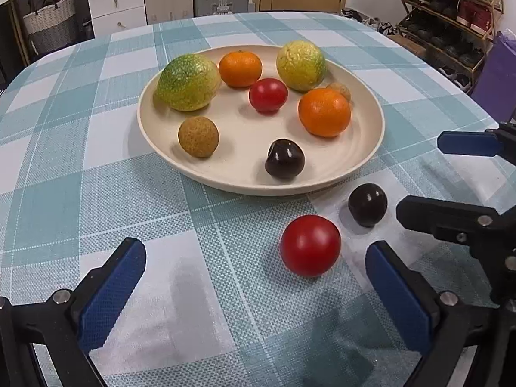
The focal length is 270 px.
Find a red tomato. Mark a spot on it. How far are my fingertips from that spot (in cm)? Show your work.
Where the fingertips would meet: pixel (255, 233), depth: about 13.1 cm
Red tomato: pixel (310, 244), depth: about 13.2 cm
Ahead = object depth - fingertip depth = 13.2 - 13.1 = 0.1 cm
Right of the fingertips: about 2.9 cm
Down from the fingertips: about 0.7 cm
Total distance = sqrt(ahead^2 + right^2 + down^2) = sqrt(0.1^2 + 2.9^2 + 0.7^2) = 3.0 cm
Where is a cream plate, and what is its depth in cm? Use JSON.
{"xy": [374, 135], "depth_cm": 20.8}
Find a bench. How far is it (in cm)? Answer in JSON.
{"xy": [46, 169], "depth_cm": 19.4}
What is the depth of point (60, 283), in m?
0.13
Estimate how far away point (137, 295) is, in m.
0.14
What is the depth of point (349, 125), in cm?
24.1
